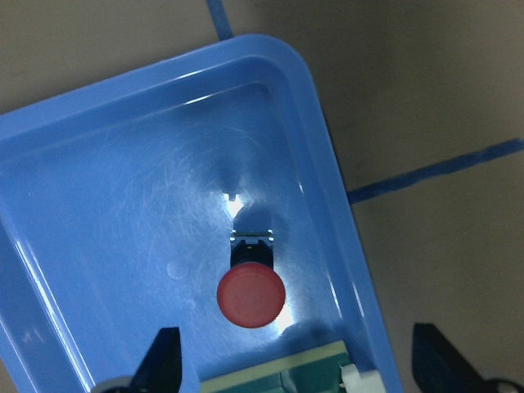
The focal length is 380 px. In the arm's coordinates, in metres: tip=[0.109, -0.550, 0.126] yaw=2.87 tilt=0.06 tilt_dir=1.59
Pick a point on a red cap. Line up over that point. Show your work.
Red cap: at (251, 292)
Going straight down, the gripper lands at: (285, 284)
Gap right in the image ~ -0.019 m
Gap up in the image ~ -0.003 m
Image right, in the arm's axes = (cos(yaw), sin(yaw)) = (cos(2.87), sin(2.87)) = (-0.963, 0.268)
Image up, in the arm's axes = (-sin(yaw), cos(yaw)) = (-0.268, -0.963)
Move = gap right * image right + gap up * image up = -0.019 * (-0.963, 0.268) + (-0.003) * (-0.268, -0.963) = (0.019, -0.002) m
Goal = tip + move = (0.109, -0.550) + (0.019, -0.002) = (0.128, -0.552) m
Distance to move = sqrt(0.019**2 + (-0.002)**2) = 0.019 m
Lined up before moving (within 0.02 m)? 0.019 < 0.02, so yes
